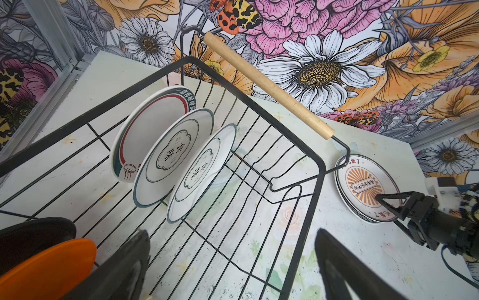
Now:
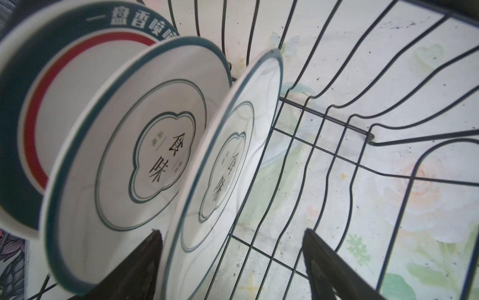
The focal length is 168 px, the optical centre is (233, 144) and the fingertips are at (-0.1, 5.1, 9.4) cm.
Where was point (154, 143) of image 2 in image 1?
[176, 140]
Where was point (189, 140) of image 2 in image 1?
[184, 149]
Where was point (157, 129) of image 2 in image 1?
[180, 135]
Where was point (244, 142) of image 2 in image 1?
[211, 159]
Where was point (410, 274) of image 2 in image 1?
[281, 271]
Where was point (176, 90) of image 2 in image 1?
[192, 124]
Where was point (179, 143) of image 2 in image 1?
[181, 148]
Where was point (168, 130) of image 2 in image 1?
[182, 138]
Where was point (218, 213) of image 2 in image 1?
[189, 192]
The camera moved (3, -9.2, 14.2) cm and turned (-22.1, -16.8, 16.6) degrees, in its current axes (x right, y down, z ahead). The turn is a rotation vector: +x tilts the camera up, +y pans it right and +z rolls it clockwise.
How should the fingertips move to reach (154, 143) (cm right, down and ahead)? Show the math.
In image 1: (176, 140)
Lens distortion: small
With the camera's turn undone = (176, 140) rotated by (22.1, 16.8, -16.6) degrees = (217, 84)
Shift in x = 217 - 154 = 63 px
Pixels from centre = 217 - 233 = -16 px
Depth = (focal length · move right - pixels from centre · move ahead) / shift = (168 · 3 - (-16) · 14.2) / 63 = (504 - (-227.2)) / 63 = 731.2 / 63 = 11.6 cm
Right of the camera = (x - centre x) · depth / focal length = (154 - 233) · 11.6 / 168 = -5.5 cm
Down from the camera = (y - centre y) · depth / focal length = (143 - 144) · 11.6 / 168 = -0.1 cm
From the fingertips = (right, down, depth) - fingertips = (-5.5, -0.1, 11.6) - (-0.1, 5.1, 9.4) = (-5.4, -5.2, 2.2) cm
Between the fingers? no
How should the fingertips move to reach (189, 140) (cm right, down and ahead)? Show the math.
In image 1: (184, 149)
Lens distortion: small
With the camera's turn undone = (184, 149) rotated by (22.1, 16.8, -16.6) degrees = (227, 90)
Shift in y = 90 - 140 = -50 px
Pixels from centre = 90 - 144 = -54 px
Depth = (focal length · move down - pixels from centre · move ahead) / shift = (168 · (-9.2) - (-54) · 14.2) / (-50) = (-1545.6 - (-766.8)) / (-50) = -778.8 / (-50) = 15.6 cm
Right of the camera = (x - centre x) · depth / focal length = (189 - 233) · 15.6 / 168 = -4.1 cm
Down from the camera = (y - centre y) · depth / focal length = (140 - 144) · 15.6 / 168 = -0.4 cm
From the fingertips = (right, down, depth) - fingertips = (-4.1, -0.4, 15.6) - (-0.1, 5.1, 9.4) = (-4.0, -5.5, 6.2) cm
Between the fingers? no
